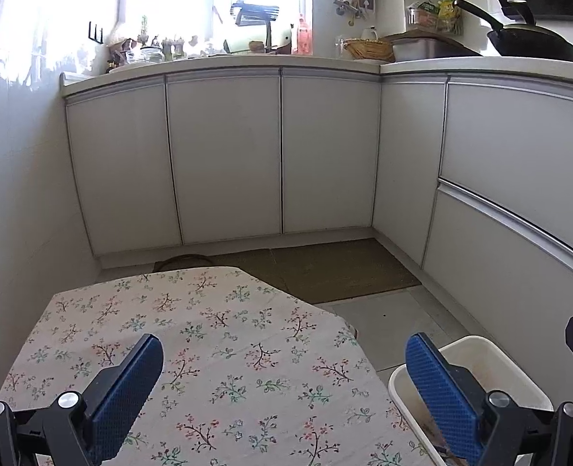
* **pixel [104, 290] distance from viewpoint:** 53.1 cm
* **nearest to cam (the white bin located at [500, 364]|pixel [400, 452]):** pixel [400, 452]
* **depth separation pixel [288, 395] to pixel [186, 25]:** 94.5 cm
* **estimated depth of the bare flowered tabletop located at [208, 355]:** 40.9 cm
